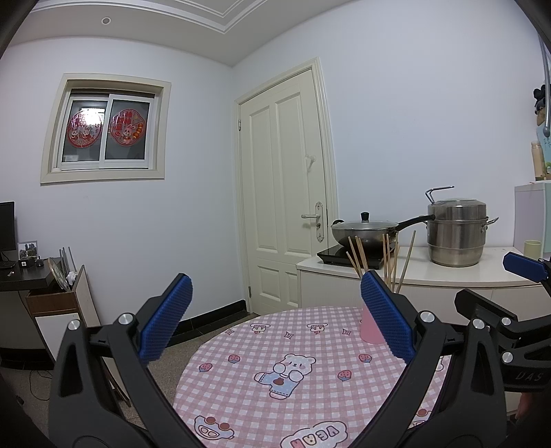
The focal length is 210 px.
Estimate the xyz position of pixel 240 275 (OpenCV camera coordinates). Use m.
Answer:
(-0.344, 0.592, 1.943)

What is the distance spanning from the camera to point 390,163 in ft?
3.32

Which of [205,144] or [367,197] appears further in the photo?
[205,144]

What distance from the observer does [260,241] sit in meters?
1.75

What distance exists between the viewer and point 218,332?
1535 millimetres

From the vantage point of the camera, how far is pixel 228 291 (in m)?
1.84

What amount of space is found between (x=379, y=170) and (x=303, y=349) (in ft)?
3.23

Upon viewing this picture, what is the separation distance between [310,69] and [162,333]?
65.31 inches

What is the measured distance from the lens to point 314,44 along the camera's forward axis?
1.23 m

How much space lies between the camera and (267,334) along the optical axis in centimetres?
46.9

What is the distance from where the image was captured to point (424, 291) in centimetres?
51.9

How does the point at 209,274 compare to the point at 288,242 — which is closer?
the point at 288,242

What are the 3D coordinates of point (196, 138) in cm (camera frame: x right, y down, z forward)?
(-68.3, -63.1, 165.5)

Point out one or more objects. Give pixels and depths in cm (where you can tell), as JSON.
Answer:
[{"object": "chopsticks", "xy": [387, 262], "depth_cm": 45.3}, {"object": "round counter", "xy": [262, 396]}, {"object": "cup", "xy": [370, 327], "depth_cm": 38.3}]

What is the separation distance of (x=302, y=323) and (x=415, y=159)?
952 millimetres

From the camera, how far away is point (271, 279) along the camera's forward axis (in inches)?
66.43

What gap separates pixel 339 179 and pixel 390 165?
0.33 m

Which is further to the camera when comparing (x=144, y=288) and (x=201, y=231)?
(x=201, y=231)
